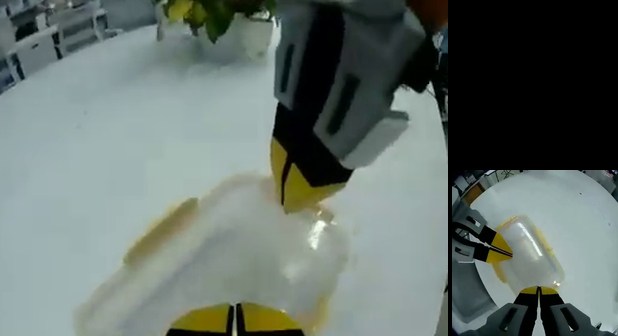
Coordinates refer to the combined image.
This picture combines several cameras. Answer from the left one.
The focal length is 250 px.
Question: Which object, the white table at pixel (39, 178) or the potted plant at pixel (211, 7), has more distance to the camera? Return JSON.
Answer: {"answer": "potted plant"}

Question: depth from camera for the point at (351, 217)
Answer in inches. Return JSON.
Answer: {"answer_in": 9.8}

Question: In the actual world, the point at (331, 120) is how far from the point at (136, 180)? Answer in inches. Return JSON.
Answer: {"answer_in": 9.8}

Question: Between the point at (99, 67) and the point at (397, 210), which is further from where the shot was taken? Return JSON.
Answer: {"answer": "point at (99, 67)"}

Question: depth of the point at (331, 120)
Answer in inches. Return JSON.
Answer: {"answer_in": 3.6}

Question: In this image, is the point at (421, 229) over 14 in away from the camera? Return JSON.
Answer: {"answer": false}

